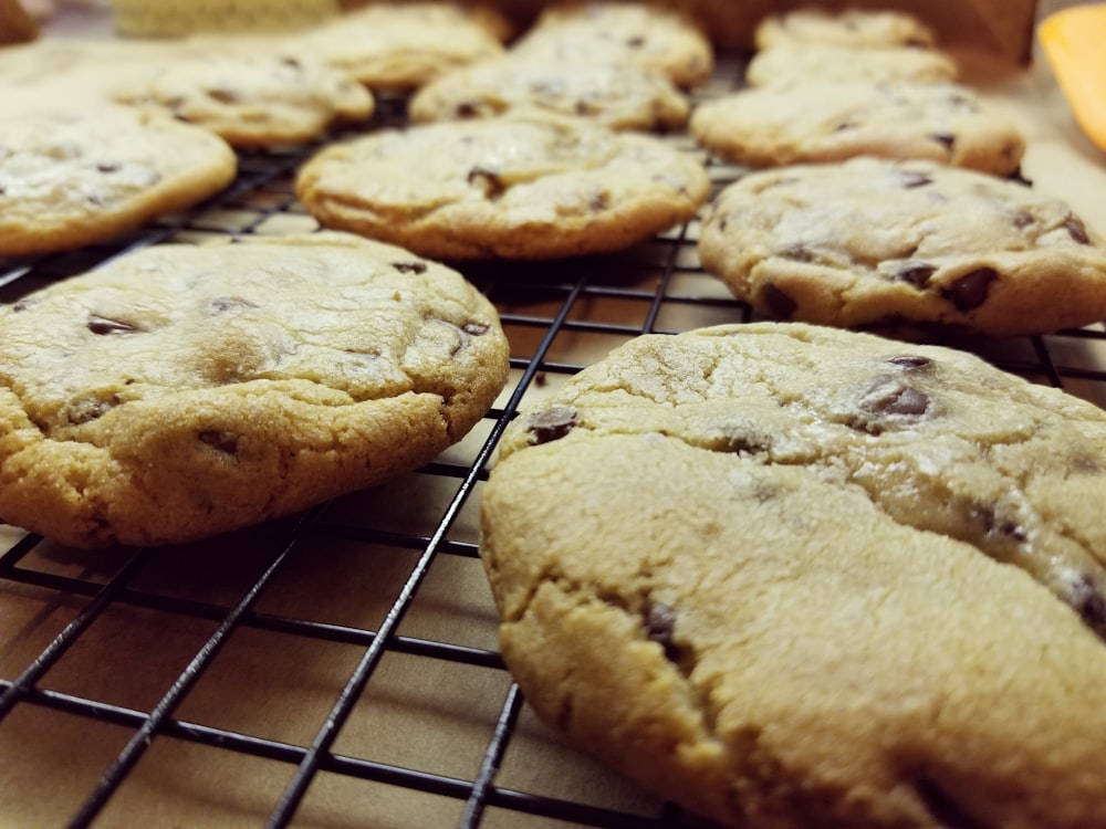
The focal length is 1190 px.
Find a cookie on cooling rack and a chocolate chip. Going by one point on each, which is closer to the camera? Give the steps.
Cookie on cooling rack: at (504, 187), depth ≈ 25.3 cm
Chocolate chip: at (894, 398), depth ≈ 17.1 cm
Compare the depths: 17.1 < 25.3
Answer: chocolate chip
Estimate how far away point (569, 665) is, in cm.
14.7
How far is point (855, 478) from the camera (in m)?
0.16
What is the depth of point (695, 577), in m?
0.15
